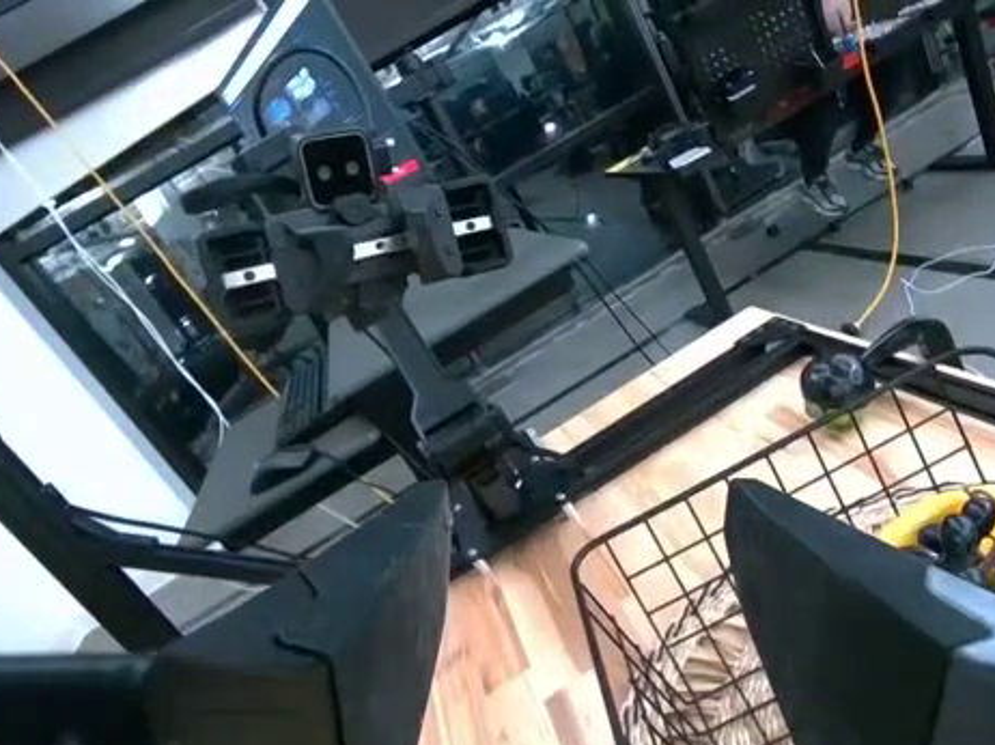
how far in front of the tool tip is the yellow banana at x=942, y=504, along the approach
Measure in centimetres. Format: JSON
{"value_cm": 25.0}
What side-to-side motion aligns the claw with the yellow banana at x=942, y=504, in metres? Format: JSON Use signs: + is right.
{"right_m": 0.221}
